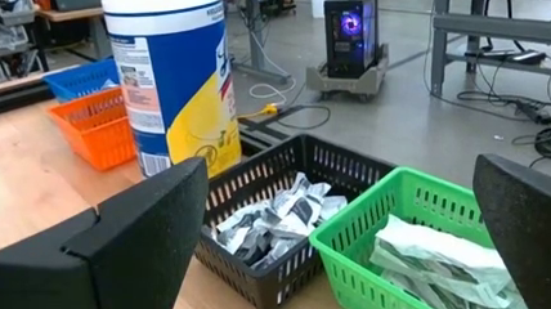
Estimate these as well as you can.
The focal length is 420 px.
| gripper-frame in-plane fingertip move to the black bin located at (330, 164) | Right 16 millimetres, down 134 millimetres. |
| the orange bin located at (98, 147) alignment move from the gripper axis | Left 229 millimetres, down 149 millimetres. |
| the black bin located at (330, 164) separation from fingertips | 277 millimetres. |
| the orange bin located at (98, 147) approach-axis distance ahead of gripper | 304 millimetres. |
